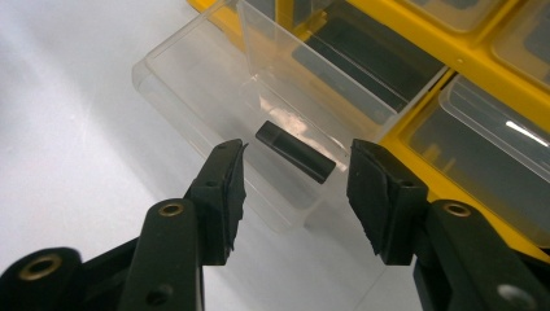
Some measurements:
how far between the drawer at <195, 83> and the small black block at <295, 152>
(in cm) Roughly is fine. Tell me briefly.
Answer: 12 cm
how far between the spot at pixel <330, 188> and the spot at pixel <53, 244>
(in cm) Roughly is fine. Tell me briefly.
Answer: 21 cm
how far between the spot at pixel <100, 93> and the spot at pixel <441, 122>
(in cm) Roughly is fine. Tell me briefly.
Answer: 28 cm
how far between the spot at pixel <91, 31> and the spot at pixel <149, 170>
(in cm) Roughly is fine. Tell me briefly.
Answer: 17 cm
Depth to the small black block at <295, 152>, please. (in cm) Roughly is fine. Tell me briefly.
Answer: Maybe 21 cm.
